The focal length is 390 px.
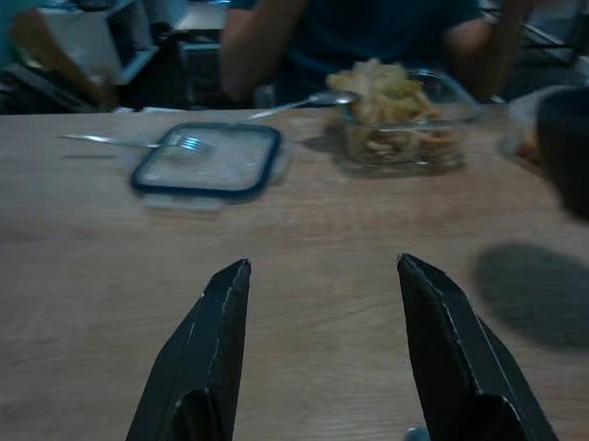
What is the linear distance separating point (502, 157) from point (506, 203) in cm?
8.3

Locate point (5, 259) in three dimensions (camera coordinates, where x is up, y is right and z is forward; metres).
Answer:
(-0.033, -0.244, 0.318)

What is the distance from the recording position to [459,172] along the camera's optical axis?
403 mm

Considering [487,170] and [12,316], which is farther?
[487,170]

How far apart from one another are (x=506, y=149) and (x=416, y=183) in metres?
0.133

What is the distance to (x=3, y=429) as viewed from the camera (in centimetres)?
21.8

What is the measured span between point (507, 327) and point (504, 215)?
127mm

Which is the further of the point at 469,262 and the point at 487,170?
the point at 487,170

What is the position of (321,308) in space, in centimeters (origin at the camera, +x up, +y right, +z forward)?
(-6.4, 2.0, 27.6)

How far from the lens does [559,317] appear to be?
0.267m

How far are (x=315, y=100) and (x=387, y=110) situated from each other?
0.271 feet

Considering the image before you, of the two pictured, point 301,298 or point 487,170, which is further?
point 487,170

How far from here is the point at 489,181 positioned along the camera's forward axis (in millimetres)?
389

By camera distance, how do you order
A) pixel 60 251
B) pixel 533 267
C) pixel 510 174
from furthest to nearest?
pixel 510 174 > pixel 60 251 > pixel 533 267

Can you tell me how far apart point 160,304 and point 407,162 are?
0.283m

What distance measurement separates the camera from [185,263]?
31.2 cm

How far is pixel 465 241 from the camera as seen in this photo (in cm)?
32.5

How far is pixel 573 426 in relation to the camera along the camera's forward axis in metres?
0.214

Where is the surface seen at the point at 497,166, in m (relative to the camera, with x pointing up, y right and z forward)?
(0.058, 0.219, 0.409)

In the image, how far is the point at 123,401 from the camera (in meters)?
0.228

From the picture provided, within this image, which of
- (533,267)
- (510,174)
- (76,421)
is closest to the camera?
(76,421)

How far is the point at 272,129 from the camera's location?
0.459m

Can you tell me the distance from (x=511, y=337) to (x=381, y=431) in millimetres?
114
